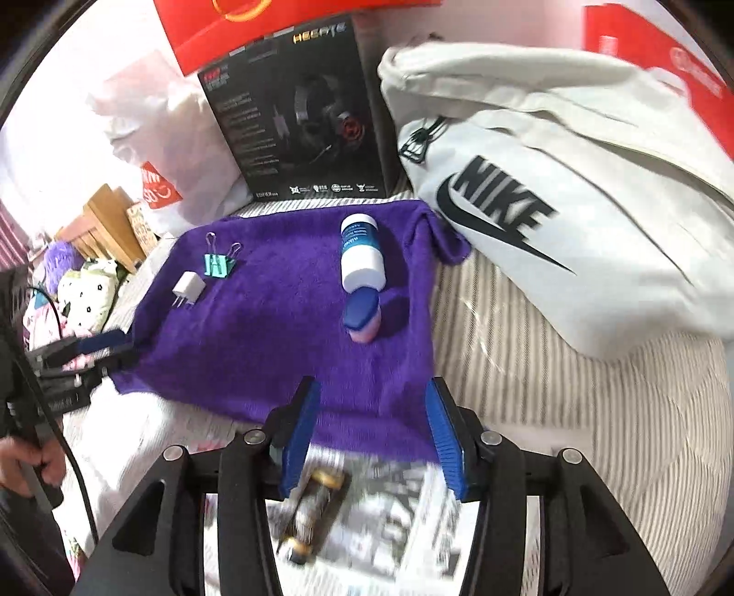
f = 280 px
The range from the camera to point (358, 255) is 22cm.
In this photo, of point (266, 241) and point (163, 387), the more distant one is point (266, 241).
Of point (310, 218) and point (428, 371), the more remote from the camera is point (310, 218).
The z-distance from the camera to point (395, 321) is 22cm.
